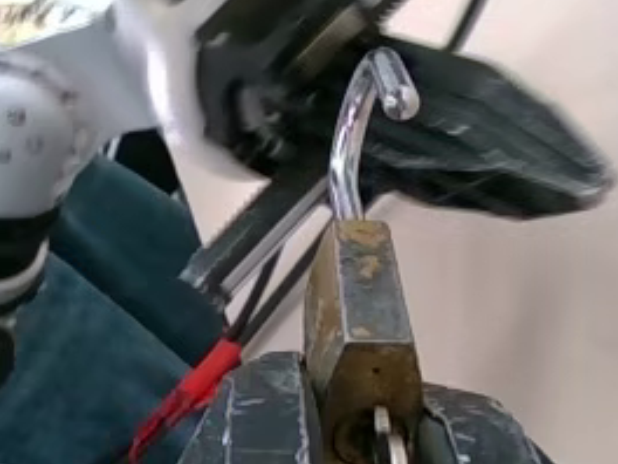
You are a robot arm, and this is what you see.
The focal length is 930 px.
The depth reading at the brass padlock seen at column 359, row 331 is three inches.
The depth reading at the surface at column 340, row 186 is six inches.
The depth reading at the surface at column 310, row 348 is four inches.
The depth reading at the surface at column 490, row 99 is eight inches.
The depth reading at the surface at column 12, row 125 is eleven inches.
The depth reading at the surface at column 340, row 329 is three inches.
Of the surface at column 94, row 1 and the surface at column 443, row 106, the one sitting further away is the surface at column 94, row 1.
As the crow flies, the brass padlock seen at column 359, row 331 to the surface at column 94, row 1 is eight inches.
